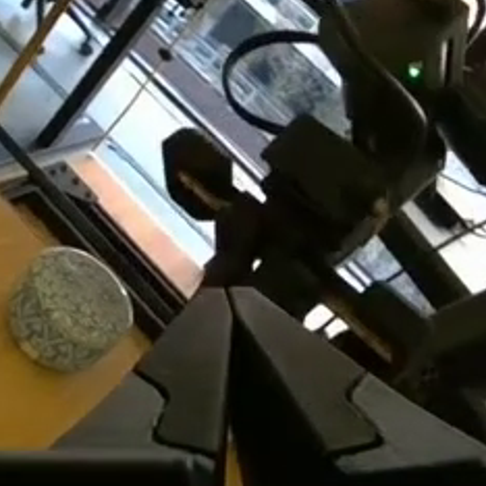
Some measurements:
> Does the blue-green patterned bowl at (67, 300) stretch wider than 4 in? (yes/no)
no
> Let me know the depth of the blue-green patterned bowl at (67, 300).
13 in
